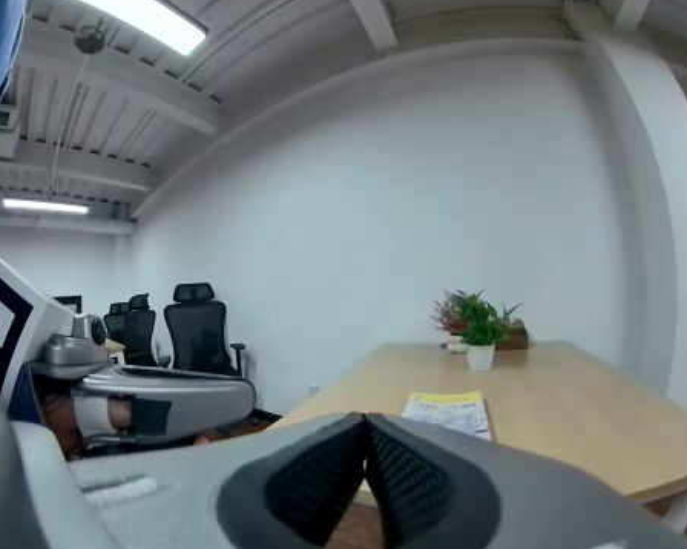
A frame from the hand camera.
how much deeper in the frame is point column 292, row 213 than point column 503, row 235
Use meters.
0.62 meters
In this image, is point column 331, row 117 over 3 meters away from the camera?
no
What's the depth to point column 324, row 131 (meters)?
1.58 meters
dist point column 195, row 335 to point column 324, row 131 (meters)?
1.89 meters
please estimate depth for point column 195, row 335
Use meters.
1.75 meters
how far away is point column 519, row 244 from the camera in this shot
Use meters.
1.00 meters
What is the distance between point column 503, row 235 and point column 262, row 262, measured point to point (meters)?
1.63 meters
